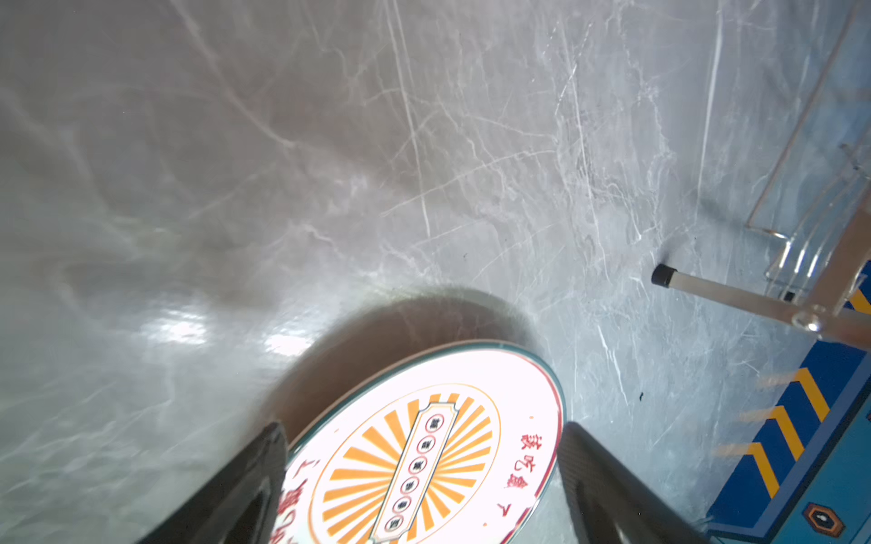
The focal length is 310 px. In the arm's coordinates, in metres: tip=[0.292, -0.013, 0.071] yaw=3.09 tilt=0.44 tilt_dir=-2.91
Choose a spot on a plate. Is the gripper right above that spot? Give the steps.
Plate: pixel (428, 456)
Spot straight below the gripper: (367, 336)
Offset right in the image ≈ 0.031 m
Offset up in the image ≈ -0.085 m
Image right, in the arm's axes = (cos(yaw), sin(yaw)) = (cos(3.09), sin(3.09)) = (-0.999, 0.052)
Image up, in the arm's axes = (-sin(yaw), cos(yaw)) = (-0.052, -0.999)
Move = offset right × image right + offset up × image up = 0.031 × (-0.999, 0.052) + (-0.085) × (-0.052, -0.999) = (-0.027, 0.087) m
Target = tip + move = (0.292, -0.013) + (-0.027, 0.087) = (0.265, 0.074) m
Distance to move = √((-0.027)² + 0.087²) = 0.091 m
Lined up (within 0.02 m)? 0.091 ≥ 0.02, so no
